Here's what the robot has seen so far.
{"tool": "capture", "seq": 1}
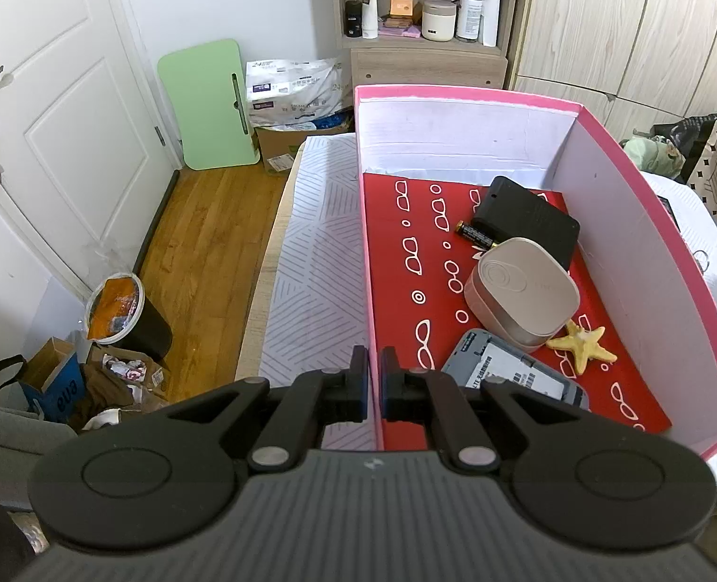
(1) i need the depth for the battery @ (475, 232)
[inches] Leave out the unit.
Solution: 10.3
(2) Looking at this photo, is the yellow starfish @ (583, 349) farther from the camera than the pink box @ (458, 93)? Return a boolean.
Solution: False
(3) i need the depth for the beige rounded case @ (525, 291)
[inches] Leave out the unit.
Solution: 8.6
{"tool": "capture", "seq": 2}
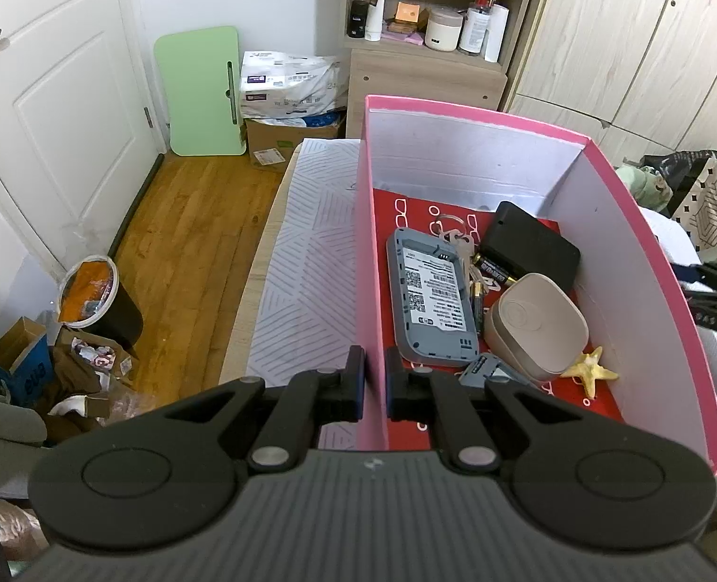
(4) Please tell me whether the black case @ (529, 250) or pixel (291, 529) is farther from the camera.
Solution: black case @ (529, 250)
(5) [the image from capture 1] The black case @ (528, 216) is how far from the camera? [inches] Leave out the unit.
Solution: 10.3
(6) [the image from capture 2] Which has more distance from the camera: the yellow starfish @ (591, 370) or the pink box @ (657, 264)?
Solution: yellow starfish
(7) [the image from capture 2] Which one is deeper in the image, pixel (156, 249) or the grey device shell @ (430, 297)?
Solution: pixel (156, 249)
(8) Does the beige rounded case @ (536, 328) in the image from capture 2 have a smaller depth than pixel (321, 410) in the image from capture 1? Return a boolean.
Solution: False
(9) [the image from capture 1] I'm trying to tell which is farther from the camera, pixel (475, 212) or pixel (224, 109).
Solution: pixel (224, 109)
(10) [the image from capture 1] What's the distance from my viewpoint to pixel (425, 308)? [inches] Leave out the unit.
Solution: 9.0
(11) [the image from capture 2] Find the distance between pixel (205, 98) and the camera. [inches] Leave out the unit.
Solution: 45.2
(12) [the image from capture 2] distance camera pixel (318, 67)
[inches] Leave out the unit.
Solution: 37.6
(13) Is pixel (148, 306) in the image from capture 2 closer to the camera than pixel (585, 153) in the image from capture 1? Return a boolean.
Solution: False
